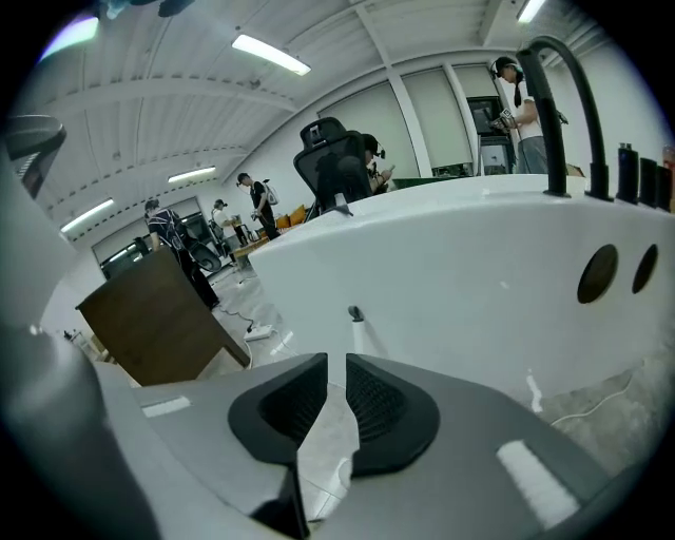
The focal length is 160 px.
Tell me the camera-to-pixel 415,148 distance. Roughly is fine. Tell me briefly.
The distance between the lens and pixel 415,148 is 214 cm.
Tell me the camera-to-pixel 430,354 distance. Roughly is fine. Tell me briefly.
The depth of pixel 430,354 is 26 cm.
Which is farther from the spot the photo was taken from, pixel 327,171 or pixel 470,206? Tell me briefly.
For pixel 327,171 versus pixel 470,206, the deeper object is pixel 327,171.
